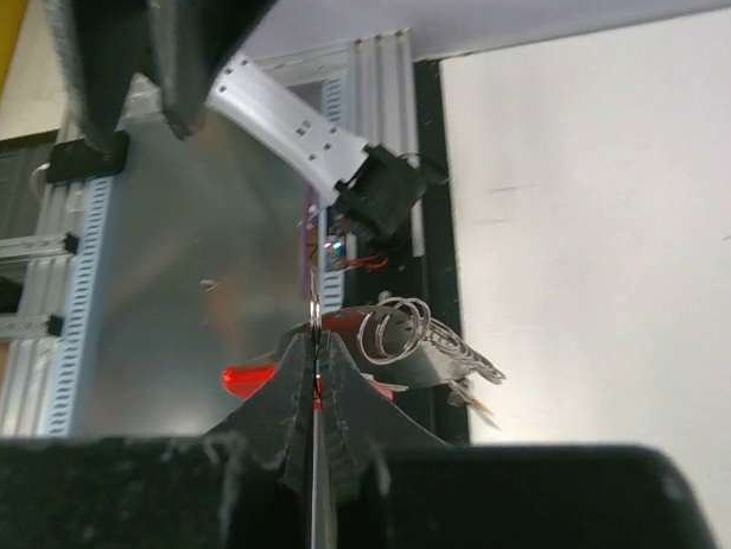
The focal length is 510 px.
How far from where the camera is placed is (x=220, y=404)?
0.596 meters

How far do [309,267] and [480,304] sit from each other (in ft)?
0.681

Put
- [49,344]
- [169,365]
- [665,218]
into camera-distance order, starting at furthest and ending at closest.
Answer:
[49,344], [169,365], [665,218]

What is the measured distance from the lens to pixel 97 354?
65.3 centimetres

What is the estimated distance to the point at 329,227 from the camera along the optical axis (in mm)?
648

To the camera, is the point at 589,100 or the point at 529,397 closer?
the point at 529,397

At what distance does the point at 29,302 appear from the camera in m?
0.705

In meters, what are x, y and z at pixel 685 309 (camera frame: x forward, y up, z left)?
(0.539, -0.035, -0.320)

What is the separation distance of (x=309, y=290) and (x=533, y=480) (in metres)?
0.597

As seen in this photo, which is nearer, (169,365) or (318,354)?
(318,354)

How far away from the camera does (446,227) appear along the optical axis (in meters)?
0.622

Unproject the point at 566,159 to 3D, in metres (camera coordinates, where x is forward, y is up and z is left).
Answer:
(0.619, 0.134, -0.233)

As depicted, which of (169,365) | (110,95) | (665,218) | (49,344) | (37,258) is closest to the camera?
(110,95)

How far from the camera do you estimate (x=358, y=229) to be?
522 mm

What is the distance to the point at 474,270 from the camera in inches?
23.43

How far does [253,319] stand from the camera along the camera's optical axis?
626 millimetres

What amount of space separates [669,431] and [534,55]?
470 mm

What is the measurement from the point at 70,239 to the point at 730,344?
32.10 inches

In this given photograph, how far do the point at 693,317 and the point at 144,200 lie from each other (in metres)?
0.694

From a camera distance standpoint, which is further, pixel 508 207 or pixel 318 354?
pixel 508 207

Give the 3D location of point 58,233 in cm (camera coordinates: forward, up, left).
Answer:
(73.7, 6.2, 46.6)

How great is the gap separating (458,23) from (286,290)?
0.442 m

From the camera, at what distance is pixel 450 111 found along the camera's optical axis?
2.214ft
